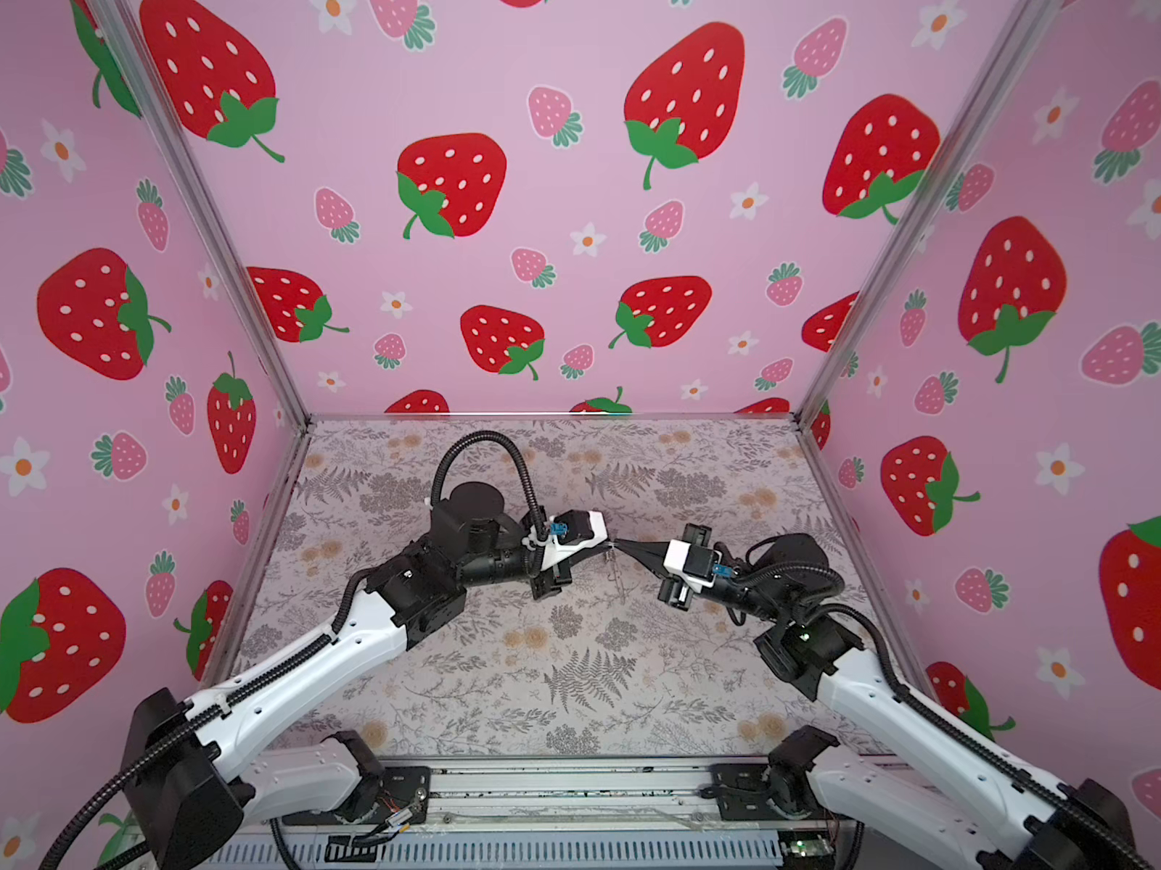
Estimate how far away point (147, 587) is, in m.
0.776
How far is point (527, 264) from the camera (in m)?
0.996
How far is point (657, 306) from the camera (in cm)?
106.6
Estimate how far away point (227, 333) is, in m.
1.034
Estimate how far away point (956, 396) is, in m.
0.837
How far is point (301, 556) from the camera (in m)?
1.011
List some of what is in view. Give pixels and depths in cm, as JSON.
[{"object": "aluminium base rail", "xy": [620, 813], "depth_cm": 74.6}]
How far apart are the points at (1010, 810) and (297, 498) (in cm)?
111.3
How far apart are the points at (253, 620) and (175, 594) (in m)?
0.143
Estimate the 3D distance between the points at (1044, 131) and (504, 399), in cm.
95.8
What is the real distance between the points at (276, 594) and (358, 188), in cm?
72.5
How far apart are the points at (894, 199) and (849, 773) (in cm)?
89.7
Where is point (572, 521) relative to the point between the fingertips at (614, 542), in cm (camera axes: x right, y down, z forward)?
-6.2, -3.8, -11.5
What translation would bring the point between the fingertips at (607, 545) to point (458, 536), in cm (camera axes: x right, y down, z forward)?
-16.8, -3.0, -14.3
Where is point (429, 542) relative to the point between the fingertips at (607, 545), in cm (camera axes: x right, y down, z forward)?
-20.4, -1.8, -10.2
